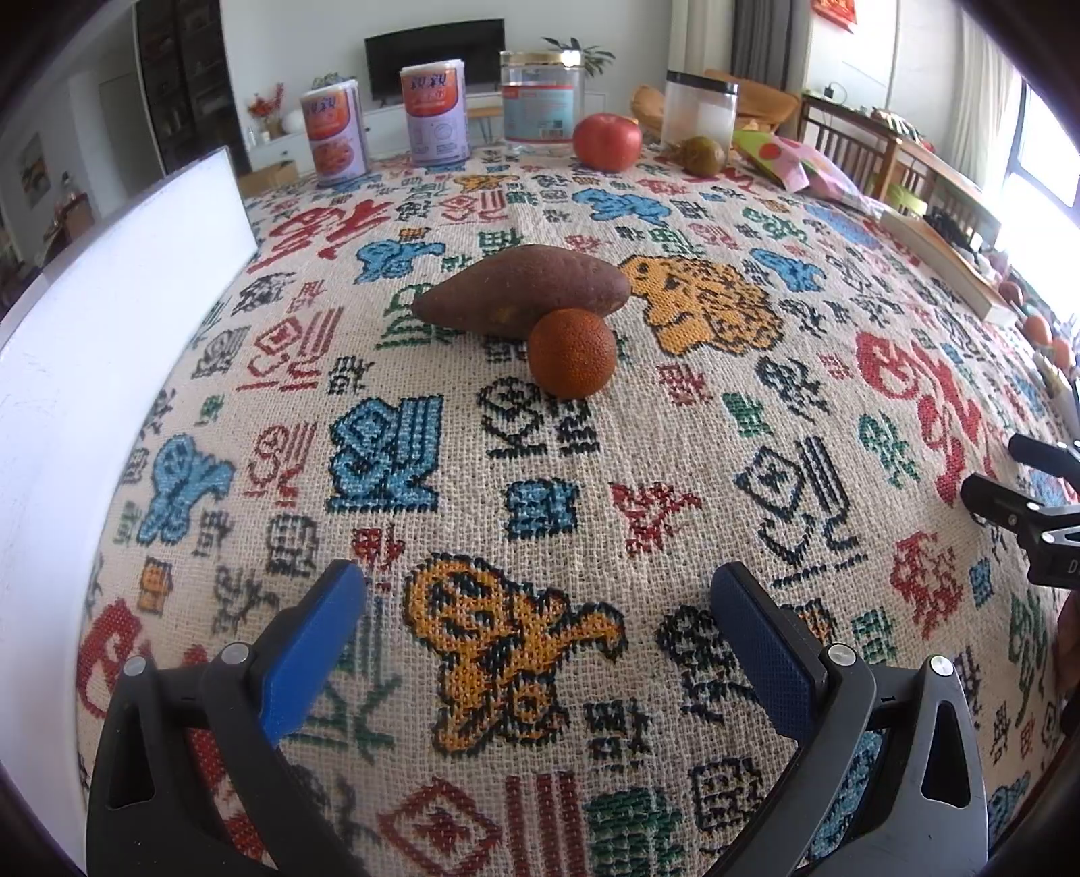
Would a stick that only spans the distance from the camera to the brown-green fruit near (703, 156) be long enough to touch the orange near (572, 353) from the camera? Answer: Yes
To widen the gap between the brown-green fruit near (703, 156) and the brown sweet potato by moving only the brown-green fruit near (703, 156), should it be shoved left or right in the image? Answer: Right
After a quarter turn clockwise, is the brown-green fruit near (703, 156) above or below the brown sweet potato? Answer: Below
With one ping from a sonar on the camera, would it pick up the echo off the brown sweet potato before the one off the jar? Answer: Yes
Scanning the photo from top to bottom, which of the brown sweet potato or the brown-green fruit near (703, 156) would you reach first? Answer: The brown-green fruit
Sorting by position in the frame with the highest in the image listed first, which of the brown sweet potato or the brown-green fruit near (703, 156) comes first? Answer: The brown-green fruit
